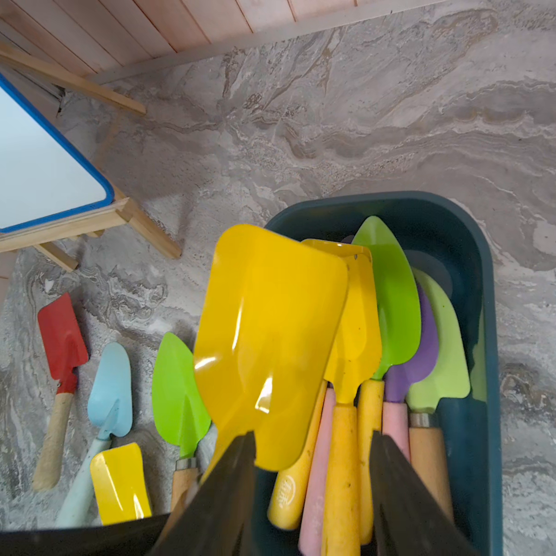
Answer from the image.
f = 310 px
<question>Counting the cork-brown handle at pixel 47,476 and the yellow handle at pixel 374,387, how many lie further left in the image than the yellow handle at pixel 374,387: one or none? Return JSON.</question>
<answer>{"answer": "one"}</answer>
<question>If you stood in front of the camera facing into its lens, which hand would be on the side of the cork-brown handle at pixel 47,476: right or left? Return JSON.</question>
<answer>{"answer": "right"}</answer>
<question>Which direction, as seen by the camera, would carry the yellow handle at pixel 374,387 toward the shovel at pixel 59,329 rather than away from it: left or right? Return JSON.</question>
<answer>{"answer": "left"}</answer>
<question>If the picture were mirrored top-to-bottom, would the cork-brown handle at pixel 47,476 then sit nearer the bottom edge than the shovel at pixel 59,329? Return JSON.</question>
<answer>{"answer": "no"}</answer>
